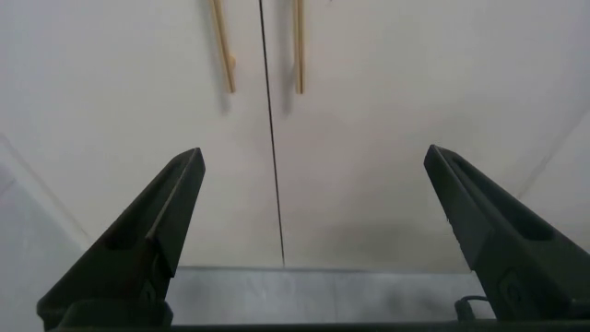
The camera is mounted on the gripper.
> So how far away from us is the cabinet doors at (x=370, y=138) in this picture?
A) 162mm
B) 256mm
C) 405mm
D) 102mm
C) 405mm
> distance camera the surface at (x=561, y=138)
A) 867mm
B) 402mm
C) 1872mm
B) 402mm
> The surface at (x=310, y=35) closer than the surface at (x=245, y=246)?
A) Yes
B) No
A) Yes
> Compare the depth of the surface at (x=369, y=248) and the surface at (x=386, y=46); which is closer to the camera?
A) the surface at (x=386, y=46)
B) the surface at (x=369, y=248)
A) the surface at (x=386, y=46)
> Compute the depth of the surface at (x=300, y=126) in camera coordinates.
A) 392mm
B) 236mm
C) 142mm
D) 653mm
A) 392mm
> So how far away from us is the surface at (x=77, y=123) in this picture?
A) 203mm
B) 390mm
B) 390mm
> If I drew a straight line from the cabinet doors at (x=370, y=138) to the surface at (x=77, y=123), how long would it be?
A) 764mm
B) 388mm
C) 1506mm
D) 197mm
B) 388mm
